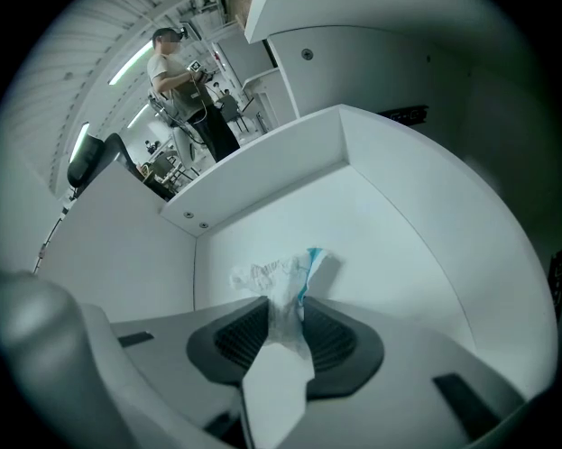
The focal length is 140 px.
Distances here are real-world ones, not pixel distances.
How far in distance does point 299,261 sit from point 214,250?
146 mm

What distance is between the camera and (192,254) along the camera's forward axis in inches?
8.03

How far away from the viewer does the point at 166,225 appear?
176 millimetres

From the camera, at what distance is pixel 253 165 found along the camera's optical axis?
172 mm

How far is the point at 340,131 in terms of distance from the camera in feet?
0.517

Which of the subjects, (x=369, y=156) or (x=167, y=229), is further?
(x=167, y=229)

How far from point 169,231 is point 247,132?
3.056 m

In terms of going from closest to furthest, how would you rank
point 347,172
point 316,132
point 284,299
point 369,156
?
point 284,299, point 369,156, point 316,132, point 347,172

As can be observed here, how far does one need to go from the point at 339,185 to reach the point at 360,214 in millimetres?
55

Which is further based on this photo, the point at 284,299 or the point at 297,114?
the point at 297,114

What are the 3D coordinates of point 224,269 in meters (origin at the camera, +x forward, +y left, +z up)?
(0.173, 0.078, -0.061)

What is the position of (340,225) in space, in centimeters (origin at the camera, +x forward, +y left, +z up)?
(14.6, -6.8, -0.1)

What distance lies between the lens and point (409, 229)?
0.365ft

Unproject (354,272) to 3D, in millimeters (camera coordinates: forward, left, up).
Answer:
(115, -70, -46)

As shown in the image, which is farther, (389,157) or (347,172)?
(347,172)

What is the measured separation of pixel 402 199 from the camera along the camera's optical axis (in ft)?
0.368

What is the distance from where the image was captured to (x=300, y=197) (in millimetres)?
191

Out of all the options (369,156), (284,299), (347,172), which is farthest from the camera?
(347,172)

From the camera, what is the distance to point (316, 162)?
0.619 ft

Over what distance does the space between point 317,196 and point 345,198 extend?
0.124 ft

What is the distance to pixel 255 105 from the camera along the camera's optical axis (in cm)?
111.7

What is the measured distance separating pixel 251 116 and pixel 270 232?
1586 millimetres

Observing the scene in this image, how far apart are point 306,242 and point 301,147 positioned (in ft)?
0.413
